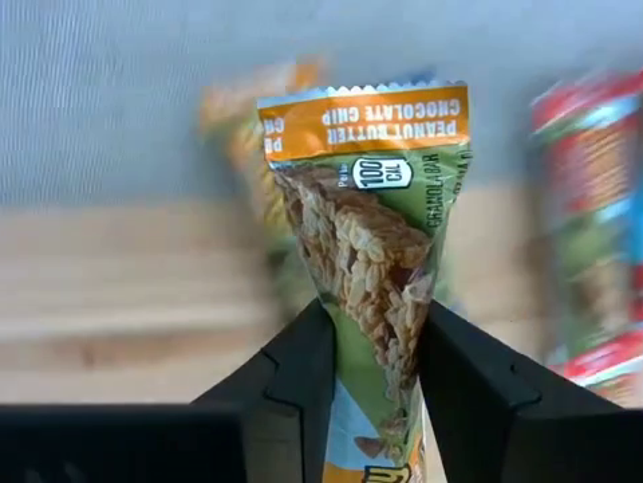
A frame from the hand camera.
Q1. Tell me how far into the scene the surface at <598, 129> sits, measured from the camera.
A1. Around 6.3 in

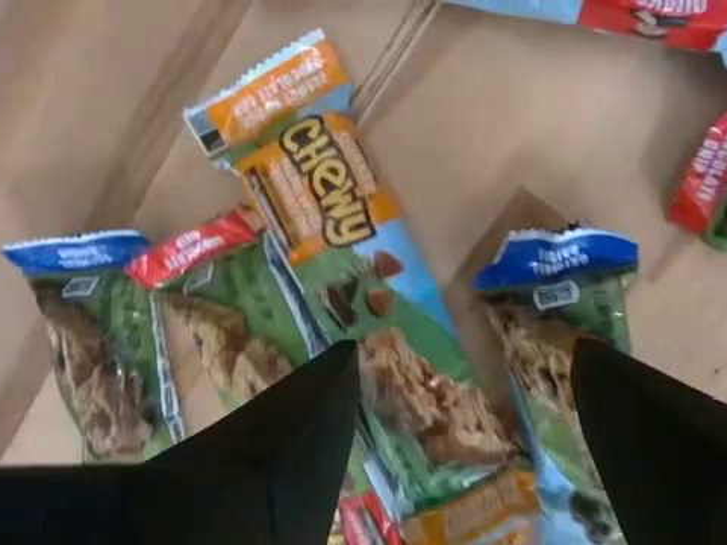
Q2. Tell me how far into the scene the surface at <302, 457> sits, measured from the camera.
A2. Around 2.7 in

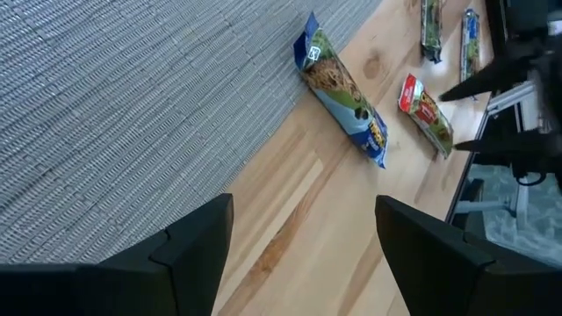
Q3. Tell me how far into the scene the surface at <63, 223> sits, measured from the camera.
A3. Around 4.3 in

